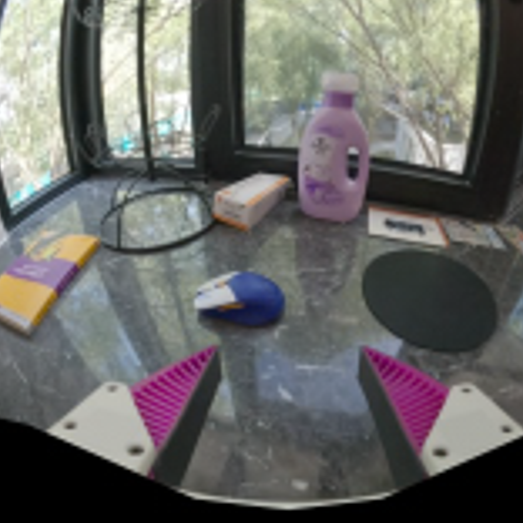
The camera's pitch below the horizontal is 36 degrees.
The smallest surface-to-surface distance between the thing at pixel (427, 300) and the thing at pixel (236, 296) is 113mm.
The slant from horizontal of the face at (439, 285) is 1 degree.
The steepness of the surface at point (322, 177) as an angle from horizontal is 88 degrees.
